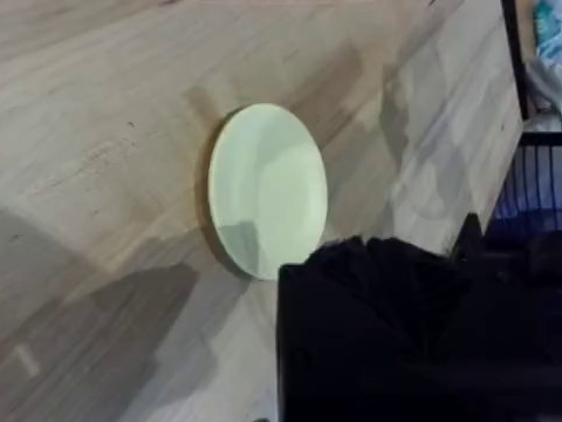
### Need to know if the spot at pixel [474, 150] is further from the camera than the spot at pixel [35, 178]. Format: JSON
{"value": true}

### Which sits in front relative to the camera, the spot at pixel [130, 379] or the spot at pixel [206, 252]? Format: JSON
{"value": "spot at pixel [130, 379]"}

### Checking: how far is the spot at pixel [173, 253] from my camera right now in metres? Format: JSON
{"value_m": 0.226}

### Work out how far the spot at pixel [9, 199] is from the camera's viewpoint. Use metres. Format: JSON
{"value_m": 0.168}

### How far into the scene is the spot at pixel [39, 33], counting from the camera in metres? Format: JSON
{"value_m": 0.181}

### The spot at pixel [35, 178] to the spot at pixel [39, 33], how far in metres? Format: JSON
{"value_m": 0.063}

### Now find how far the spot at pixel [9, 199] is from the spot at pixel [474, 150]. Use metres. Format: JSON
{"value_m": 0.617}

